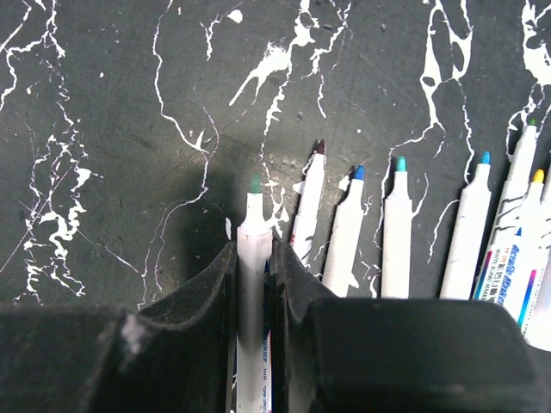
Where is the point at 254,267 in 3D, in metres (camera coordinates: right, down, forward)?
(-0.008, 0.022, 0.132)

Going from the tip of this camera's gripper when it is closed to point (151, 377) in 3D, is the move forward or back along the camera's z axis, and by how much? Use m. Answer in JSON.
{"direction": "back", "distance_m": 0.109}

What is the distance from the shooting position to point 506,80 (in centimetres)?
17.2

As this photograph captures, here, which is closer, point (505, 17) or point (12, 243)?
point (12, 243)

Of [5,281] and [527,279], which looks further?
[527,279]

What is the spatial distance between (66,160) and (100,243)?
39mm

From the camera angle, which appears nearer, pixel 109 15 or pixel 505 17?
pixel 109 15

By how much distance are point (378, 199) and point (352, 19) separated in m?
0.09

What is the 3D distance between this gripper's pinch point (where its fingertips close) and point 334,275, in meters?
0.04

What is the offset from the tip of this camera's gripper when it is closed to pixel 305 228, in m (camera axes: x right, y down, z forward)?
(0.021, -0.008, 0.005)

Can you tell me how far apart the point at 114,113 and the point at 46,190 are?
4.4 cm

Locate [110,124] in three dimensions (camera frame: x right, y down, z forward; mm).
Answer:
(-72, -37, 146)

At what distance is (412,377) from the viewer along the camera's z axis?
0.03m

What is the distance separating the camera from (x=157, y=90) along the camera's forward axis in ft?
0.48

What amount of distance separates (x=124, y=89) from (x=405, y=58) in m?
0.13

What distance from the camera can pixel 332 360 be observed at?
0.04m

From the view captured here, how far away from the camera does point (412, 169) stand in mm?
168

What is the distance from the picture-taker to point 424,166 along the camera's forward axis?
0.17 m

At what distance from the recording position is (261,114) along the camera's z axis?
155 mm

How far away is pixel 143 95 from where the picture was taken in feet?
0.48

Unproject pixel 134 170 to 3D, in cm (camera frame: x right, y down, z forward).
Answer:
(-6.2, -1.7, 14.9)

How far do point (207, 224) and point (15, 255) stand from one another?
83 millimetres

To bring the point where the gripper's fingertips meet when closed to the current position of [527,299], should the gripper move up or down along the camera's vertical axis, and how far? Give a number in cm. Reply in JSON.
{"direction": "down", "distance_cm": 3.0}

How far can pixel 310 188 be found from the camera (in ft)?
0.51

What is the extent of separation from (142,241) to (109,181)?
0.097 feet
